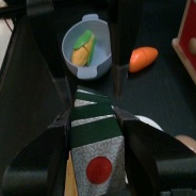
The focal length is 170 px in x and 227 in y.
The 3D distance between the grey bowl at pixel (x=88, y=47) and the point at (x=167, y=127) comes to 22.0 cm.
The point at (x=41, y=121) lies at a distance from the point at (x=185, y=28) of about 35.5 cm.
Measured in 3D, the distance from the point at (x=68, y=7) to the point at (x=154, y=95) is 37.9 cm.
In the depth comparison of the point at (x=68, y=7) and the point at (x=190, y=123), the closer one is the point at (x=190, y=123).
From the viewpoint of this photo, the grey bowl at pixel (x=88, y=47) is 40.9 cm away.
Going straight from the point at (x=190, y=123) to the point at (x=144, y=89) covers 10.1 cm.
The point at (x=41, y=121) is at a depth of 36.4 cm.
